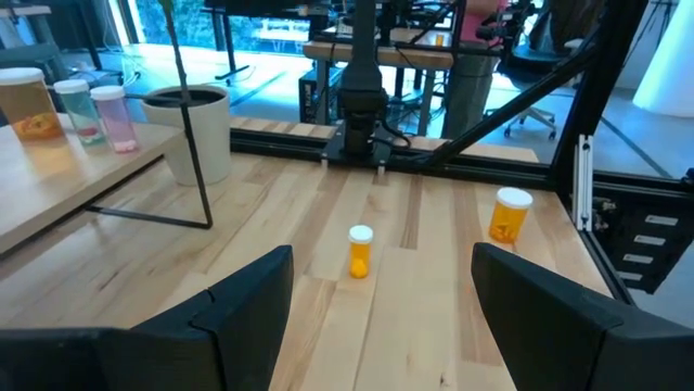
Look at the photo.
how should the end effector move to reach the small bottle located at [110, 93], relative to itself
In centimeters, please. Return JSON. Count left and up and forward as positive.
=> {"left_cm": 24.1, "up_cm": 3.6, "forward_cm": 24.9}
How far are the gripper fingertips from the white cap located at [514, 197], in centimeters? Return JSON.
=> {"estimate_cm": 41.4}
